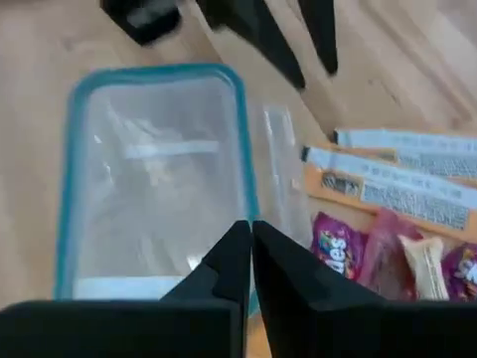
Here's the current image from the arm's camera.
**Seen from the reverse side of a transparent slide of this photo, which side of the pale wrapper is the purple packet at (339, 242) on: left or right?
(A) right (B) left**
(A)

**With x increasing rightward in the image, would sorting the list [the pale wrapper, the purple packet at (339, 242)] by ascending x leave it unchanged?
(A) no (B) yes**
(A)

